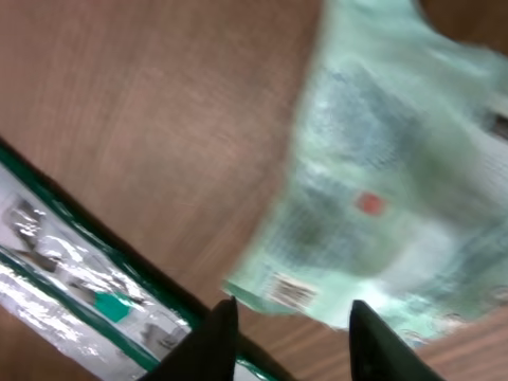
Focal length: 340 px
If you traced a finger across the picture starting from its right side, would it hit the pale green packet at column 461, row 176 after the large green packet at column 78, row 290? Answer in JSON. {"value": "no"}
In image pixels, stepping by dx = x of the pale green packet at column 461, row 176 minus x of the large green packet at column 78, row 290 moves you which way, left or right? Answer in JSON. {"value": "right"}
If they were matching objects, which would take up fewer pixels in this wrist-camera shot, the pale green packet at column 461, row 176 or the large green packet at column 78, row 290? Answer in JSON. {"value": "the large green packet"}
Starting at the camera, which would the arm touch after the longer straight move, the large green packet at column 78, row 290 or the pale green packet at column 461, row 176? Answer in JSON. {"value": "the large green packet"}
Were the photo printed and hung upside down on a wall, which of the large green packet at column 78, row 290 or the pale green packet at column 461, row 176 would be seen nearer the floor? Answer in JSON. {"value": "the pale green packet"}
